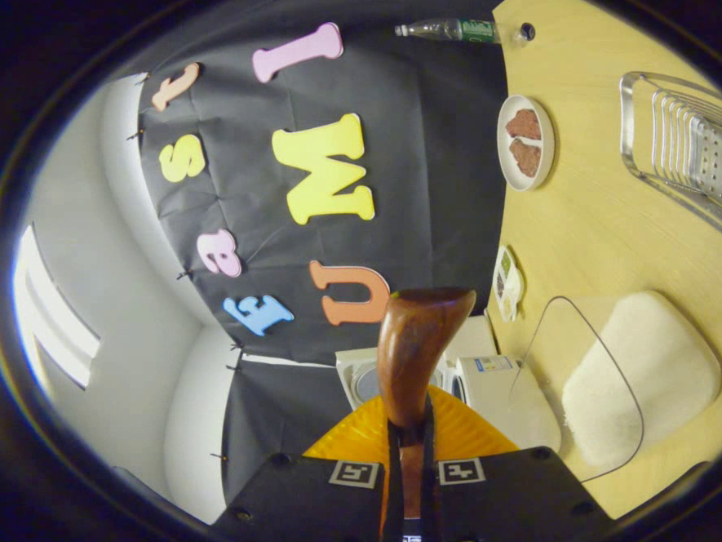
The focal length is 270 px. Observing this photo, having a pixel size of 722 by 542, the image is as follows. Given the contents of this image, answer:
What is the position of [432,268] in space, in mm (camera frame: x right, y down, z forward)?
(223, -8, 793)

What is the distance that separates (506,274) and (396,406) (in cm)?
57.7

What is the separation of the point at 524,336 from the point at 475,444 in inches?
21.79

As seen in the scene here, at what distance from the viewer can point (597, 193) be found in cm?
21.3

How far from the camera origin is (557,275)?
0.353 m

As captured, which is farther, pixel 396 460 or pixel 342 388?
pixel 342 388

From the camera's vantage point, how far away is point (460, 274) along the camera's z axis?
0.779 m

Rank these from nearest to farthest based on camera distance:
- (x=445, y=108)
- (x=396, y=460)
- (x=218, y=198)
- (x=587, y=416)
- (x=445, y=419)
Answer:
1. (x=396, y=460)
2. (x=445, y=419)
3. (x=587, y=416)
4. (x=445, y=108)
5. (x=218, y=198)

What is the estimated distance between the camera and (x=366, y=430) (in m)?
0.086

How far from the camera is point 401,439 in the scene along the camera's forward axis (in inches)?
3.37

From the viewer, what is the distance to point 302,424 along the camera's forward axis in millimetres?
956

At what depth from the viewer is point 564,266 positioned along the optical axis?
1.081ft

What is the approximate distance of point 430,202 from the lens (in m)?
0.677

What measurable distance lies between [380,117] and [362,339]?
2.979 ft

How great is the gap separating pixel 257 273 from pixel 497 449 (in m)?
1.035

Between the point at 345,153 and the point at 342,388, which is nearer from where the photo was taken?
the point at 345,153

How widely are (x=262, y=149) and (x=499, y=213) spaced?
74.1 cm

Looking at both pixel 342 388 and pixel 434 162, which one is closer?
pixel 434 162

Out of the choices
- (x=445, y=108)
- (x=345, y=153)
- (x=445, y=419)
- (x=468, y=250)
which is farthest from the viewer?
(x=468, y=250)

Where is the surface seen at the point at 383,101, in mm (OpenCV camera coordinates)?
(34, -489, 532)

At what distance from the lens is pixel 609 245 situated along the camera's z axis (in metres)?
0.206

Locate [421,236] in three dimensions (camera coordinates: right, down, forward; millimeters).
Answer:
(174, -116, 746)

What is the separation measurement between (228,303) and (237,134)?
823 mm
